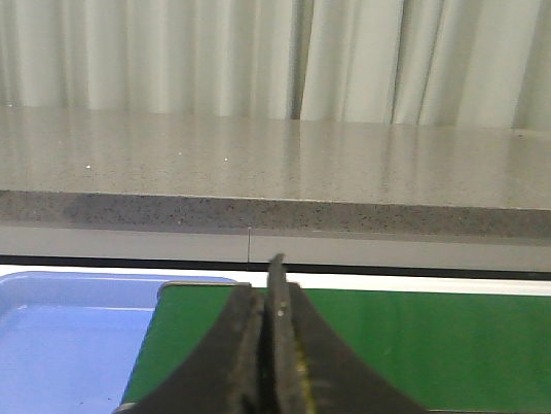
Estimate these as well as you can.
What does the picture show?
It shows a blurry dark object in front of a green panel and a blue tray-like item, with a speckled stone ledge and pale vertical folds behind.

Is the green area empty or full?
The green area looks empty, apart from the dark blurry shape in front of it.

How far off is pixel <116, 101> from whoever took this picture in inches? Don't use digits.
forty-five inches

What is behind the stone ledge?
A pale, vertically pleated curtain or blind hangs behind the ledge.

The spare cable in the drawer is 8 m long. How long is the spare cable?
The spare cable is 8 m long.

